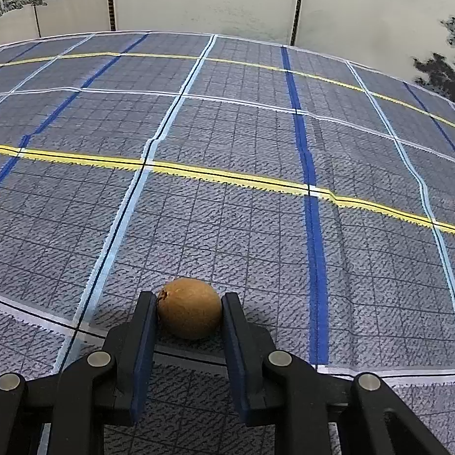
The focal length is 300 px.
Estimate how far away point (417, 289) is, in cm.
12.9
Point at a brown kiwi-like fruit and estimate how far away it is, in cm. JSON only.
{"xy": [190, 308], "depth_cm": 10.6}
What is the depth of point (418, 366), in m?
0.102
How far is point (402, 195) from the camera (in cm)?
17.7
